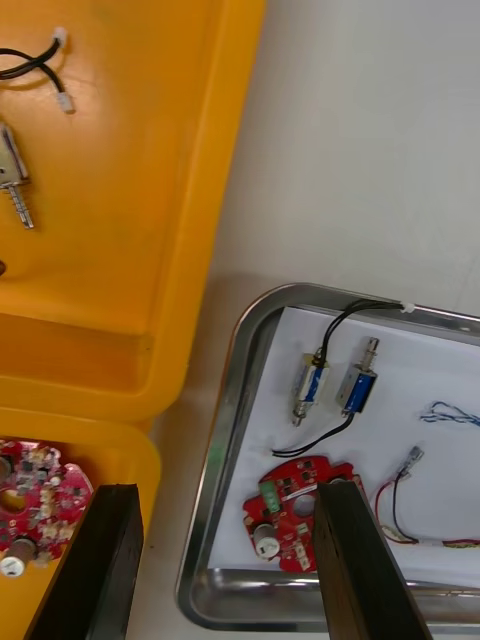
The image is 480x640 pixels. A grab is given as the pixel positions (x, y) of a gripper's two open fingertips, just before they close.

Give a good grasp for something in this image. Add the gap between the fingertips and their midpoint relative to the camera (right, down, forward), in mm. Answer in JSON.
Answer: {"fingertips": [[334, 365], [382, 378]], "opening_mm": 38, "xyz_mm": [87, 42, 267]}

